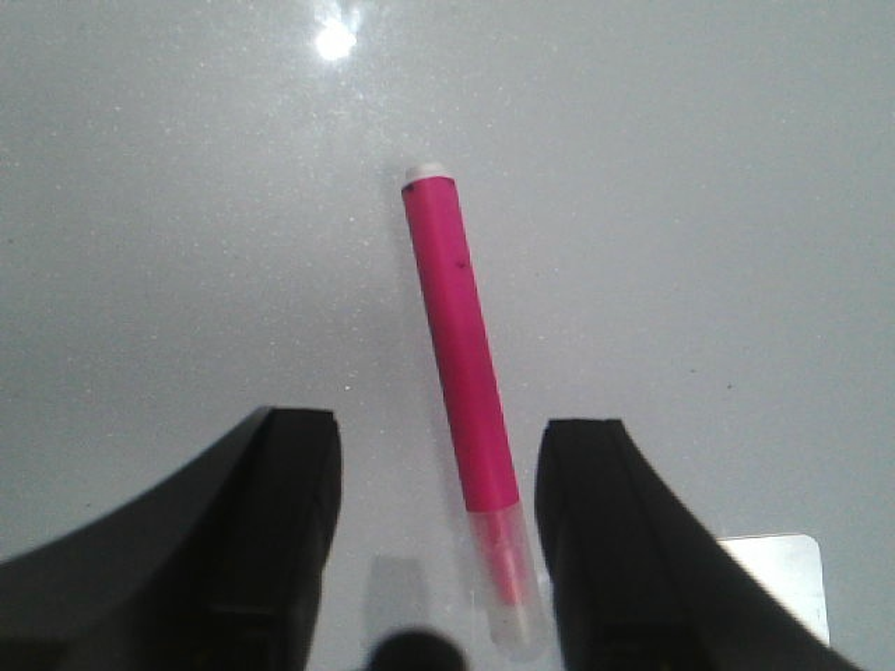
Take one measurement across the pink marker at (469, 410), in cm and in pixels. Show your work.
Real span ≈ 1.4 cm
Edges: (448, 415), (499, 405)
Span in pixels = √((499 − 448)² + (415 − 405)²) = 52 px
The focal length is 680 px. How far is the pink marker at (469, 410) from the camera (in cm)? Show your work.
Depth = focal length × real span ÷ span in pixels = 680 × 1.4 ÷ 52 = 18.3 cm
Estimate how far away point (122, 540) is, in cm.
7.3
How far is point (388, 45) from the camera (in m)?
0.209
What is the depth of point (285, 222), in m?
0.203
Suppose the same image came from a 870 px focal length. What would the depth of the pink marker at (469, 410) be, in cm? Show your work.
Depth = focal length × real span ÷ span in pixels = 870 × 1.4 ÷ 52 = 23.4 cm
